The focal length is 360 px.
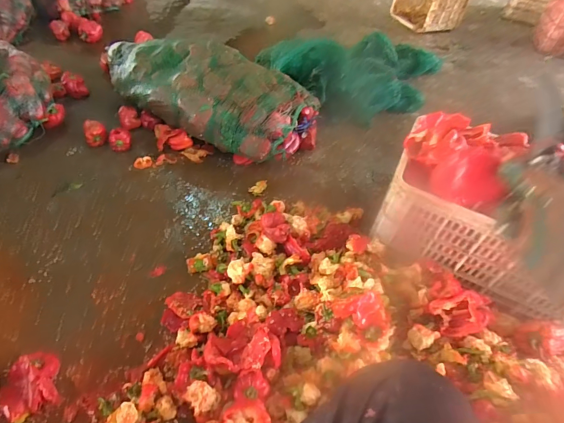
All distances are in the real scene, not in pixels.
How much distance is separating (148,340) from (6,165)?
80.0 centimetres

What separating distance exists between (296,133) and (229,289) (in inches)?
23.85

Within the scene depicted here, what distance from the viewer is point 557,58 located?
2.155m

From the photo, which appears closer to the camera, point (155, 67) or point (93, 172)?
point (93, 172)

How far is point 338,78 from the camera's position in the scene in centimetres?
151.9

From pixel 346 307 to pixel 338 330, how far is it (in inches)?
2.60

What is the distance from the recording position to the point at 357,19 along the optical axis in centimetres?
223.8

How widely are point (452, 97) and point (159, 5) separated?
182.6cm

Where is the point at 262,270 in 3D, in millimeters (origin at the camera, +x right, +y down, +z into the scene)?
(-50, 147, 890)

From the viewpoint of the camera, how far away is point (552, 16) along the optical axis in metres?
2.127

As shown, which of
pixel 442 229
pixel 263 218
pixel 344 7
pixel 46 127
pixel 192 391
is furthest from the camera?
pixel 344 7

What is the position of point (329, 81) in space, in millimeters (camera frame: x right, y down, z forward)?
(195, -550, 1533)

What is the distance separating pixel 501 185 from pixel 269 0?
7.807 feet

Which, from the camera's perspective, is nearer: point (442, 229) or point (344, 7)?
point (442, 229)

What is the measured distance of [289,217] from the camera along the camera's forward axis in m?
0.993

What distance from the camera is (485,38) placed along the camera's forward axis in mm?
2079

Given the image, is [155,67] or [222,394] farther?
[155,67]

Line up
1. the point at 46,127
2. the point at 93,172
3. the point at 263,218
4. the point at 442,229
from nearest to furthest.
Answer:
1. the point at 442,229
2. the point at 263,218
3. the point at 93,172
4. the point at 46,127

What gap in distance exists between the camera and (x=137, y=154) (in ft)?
4.038

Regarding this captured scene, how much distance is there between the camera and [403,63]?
1727 millimetres

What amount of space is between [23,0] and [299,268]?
198.4 cm

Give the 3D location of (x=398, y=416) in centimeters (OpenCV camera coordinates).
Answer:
(11.5, 20.5, 36.8)

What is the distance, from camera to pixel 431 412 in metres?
0.367
